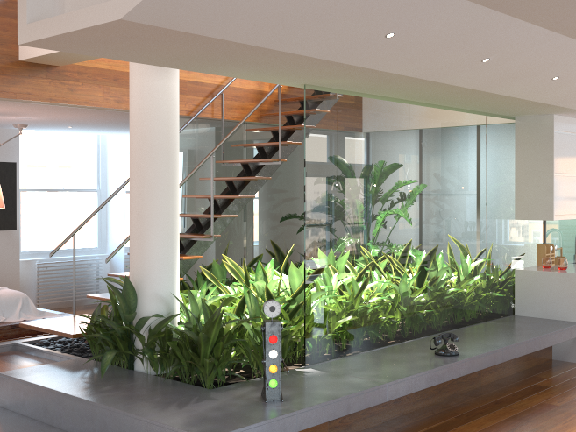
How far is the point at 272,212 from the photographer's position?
8.41 meters

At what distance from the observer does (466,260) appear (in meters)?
6.70

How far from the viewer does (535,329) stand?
21.4ft

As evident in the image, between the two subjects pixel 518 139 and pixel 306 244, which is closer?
pixel 306 244

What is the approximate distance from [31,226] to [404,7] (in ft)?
25.6

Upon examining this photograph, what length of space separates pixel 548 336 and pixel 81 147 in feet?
23.4

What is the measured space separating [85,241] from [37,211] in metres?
0.83

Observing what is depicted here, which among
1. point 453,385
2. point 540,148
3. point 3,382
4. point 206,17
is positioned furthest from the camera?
point 540,148

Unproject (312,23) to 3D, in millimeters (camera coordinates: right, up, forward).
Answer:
(120, 939, 3766)

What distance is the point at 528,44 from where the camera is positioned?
4752 mm

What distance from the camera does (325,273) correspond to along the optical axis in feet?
17.6

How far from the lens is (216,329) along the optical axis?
4.70 meters

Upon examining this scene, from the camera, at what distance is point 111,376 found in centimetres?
505

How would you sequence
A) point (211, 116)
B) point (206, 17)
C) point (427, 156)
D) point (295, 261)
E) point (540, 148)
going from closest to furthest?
point (206, 17), point (427, 156), point (540, 148), point (211, 116), point (295, 261)

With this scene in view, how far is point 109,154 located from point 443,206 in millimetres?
6134

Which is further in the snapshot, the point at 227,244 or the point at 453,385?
the point at 227,244

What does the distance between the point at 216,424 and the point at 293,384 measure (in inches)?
35.2

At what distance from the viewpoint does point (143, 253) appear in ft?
17.0

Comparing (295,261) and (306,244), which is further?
(295,261)

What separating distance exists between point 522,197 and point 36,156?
6483 millimetres

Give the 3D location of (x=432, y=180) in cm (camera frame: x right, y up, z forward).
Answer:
(118, 29, 629)

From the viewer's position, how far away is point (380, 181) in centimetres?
580

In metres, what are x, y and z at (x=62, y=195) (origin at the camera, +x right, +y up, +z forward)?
(-3.05, 0.28, 10.78)
